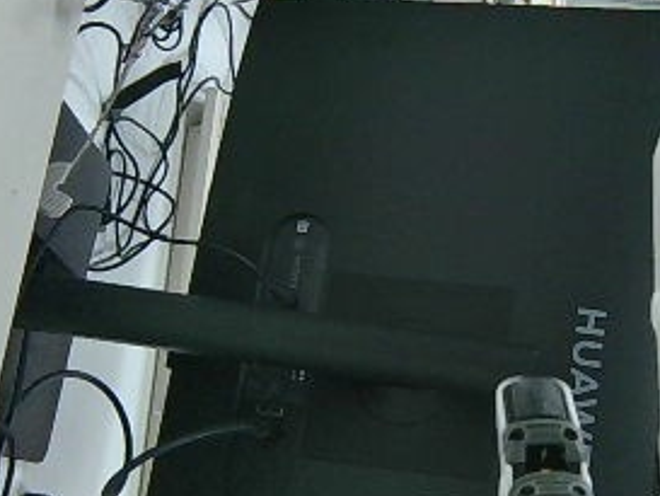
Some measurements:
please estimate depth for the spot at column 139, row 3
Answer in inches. 33.5
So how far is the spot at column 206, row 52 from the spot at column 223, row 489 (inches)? 18.5
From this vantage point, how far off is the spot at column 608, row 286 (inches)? 26.8
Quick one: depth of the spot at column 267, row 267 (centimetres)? 74.2
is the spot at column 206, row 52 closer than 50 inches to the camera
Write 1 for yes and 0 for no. 1
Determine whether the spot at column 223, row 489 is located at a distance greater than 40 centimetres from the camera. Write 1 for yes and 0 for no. 1
